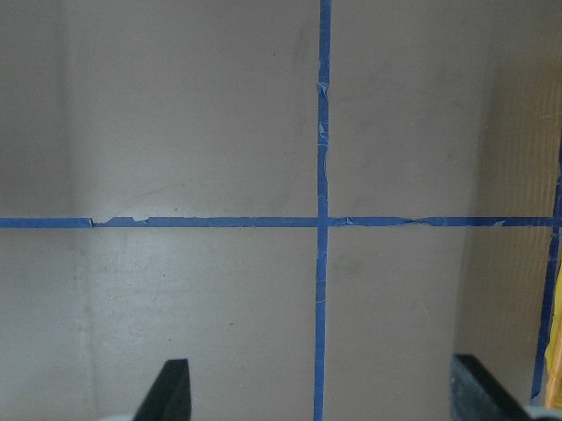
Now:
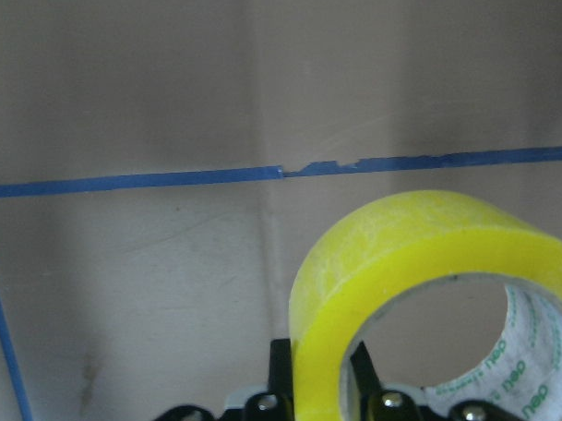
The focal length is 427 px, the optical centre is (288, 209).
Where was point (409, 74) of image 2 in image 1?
[182, 160]
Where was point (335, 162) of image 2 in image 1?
[131, 217]
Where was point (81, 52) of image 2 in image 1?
out of view
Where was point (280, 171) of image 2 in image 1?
[90, 222]
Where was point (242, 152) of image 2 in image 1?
[62, 206]
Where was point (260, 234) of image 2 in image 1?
[75, 267]
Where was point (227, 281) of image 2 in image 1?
[49, 302]
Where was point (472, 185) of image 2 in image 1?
[230, 240]
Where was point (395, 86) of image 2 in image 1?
[172, 167]
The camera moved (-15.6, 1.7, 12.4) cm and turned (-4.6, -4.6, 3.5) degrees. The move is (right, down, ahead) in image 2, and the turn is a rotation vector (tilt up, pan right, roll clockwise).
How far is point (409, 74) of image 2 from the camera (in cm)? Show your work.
In image 1: (182, 160)
Lens distortion: small
Corrected for the turn = (182, 160) rotated by (4.6, 4.6, -3.5) degrees = (213, 132)
Shift in x = 213 - 409 = -196 px
Pixels from centre = 213 - 288 = -75 px
Depth = (focal length * move right - pixels from centre * move ahead) / shift = (427 * (-15.6) - (-75) * 12.4) / (-196) = (-6661.2 - (-930)) / (-196) = -5731.2 / (-196) = 29.2 cm
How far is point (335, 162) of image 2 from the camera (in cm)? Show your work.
In image 1: (131, 217)
Lens distortion: small
Corrected for the turn = (131, 217) rotated by (4.6, 4.6, -3.5) degrees = (168, 191)
Shift in x = 168 - 335 = -167 px
Pixels from centre = 168 - 288 = -120 px
Depth = (focal length * move right - pixels from centre * move ahead) / shift = (427 * (-15.6) - (-120) * 12.4) / (-167) = (-6661.2 - (-1488)) / (-167) = -5173.2 / (-167) = 31.0 cm
